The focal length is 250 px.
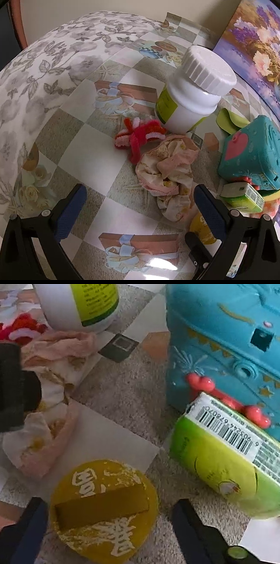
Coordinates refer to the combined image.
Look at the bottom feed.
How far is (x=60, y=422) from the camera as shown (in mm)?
132

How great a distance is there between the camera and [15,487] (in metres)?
0.132

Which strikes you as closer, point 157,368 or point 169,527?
point 169,527

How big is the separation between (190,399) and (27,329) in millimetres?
119

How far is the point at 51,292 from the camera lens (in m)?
0.136

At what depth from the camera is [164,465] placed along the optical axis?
0.456 feet

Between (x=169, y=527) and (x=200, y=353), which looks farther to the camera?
(x=169, y=527)

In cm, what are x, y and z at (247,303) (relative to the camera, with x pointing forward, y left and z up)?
(7.4, -3.8, 4.1)

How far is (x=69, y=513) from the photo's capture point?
4.33 inches

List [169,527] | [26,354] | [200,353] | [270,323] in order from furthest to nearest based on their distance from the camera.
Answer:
[26,354]
[169,527]
[200,353]
[270,323]

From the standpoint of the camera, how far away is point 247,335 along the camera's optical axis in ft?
0.237

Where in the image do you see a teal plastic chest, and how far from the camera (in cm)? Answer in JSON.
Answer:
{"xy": [260, 330], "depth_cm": 7.1}

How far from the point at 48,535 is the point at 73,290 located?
14.4 centimetres

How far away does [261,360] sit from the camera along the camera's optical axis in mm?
73

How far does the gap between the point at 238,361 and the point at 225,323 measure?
0.014 meters

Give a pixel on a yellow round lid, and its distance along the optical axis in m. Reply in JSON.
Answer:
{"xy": [103, 512], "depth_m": 0.110}

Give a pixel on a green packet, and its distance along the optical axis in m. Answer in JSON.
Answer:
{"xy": [235, 471], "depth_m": 0.098}

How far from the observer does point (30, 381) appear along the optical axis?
10.3 cm

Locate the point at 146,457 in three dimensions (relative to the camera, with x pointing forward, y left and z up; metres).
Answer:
(0.141, -0.004, -0.019)

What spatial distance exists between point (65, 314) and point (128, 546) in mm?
144
